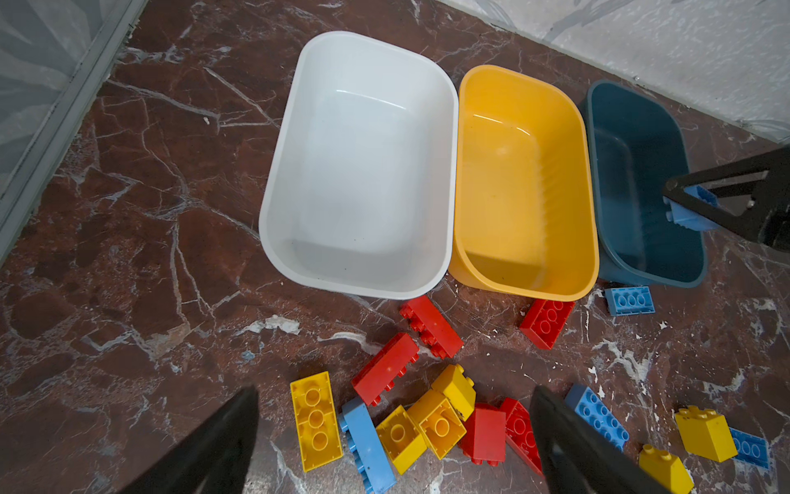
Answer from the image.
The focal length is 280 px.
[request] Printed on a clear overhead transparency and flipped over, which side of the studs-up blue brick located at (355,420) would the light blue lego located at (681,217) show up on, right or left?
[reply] left
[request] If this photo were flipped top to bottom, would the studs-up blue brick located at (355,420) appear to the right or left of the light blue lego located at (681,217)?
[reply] left
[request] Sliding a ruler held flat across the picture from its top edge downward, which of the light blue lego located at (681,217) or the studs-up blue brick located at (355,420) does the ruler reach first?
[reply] the light blue lego
